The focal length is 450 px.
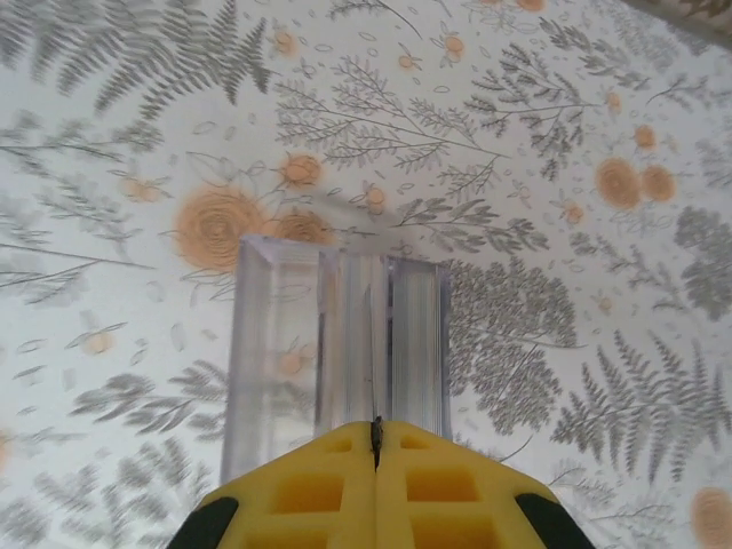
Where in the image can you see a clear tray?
(275, 343)

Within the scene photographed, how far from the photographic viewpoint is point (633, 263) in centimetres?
31.8

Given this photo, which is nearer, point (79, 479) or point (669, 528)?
point (79, 479)

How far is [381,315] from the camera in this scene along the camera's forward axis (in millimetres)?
242

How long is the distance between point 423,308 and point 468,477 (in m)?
0.18

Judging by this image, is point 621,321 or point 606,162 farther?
point 606,162

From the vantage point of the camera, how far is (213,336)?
0.22 meters

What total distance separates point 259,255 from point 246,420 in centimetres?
8.3

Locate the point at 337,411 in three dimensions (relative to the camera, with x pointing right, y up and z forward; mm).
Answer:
(-16, -70, 228)

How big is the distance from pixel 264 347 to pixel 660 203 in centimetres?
31.3

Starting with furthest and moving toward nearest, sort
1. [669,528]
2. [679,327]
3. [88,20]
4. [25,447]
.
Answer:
[679,327] → [669,528] → [88,20] → [25,447]

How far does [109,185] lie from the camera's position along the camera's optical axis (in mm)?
219

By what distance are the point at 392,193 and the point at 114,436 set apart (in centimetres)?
19.0

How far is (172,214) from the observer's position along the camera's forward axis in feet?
0.74

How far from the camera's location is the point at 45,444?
0.19m

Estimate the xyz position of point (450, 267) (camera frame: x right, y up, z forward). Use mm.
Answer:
(49, 4, 271)

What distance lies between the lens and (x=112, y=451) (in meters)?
0.20

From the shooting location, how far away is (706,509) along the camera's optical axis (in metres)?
0.30
